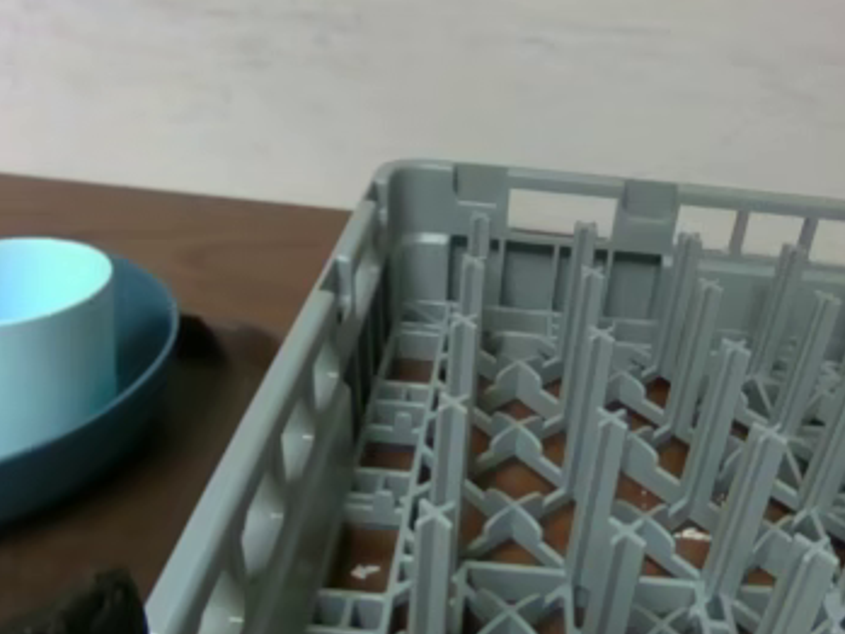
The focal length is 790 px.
Suppose a fan blew on the blue cup from the side that faces away from the centre of the picture. Which way would it get pushed, left or right?
=> Right
Seen from the camera, would moving rightward make the gripper's sideways miss of the blue cup worse?
=> Yes
